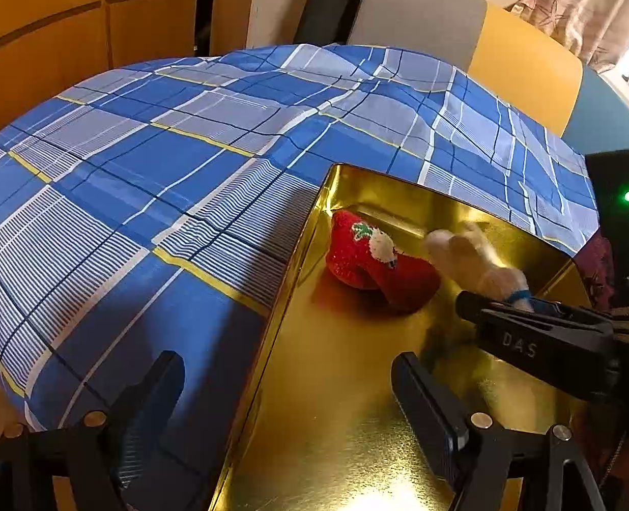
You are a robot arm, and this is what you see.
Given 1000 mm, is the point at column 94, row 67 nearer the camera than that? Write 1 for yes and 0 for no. 1
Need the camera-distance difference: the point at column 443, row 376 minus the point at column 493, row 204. -167 mm
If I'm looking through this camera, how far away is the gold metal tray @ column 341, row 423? 166 mm
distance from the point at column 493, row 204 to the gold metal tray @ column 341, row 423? 341 mm
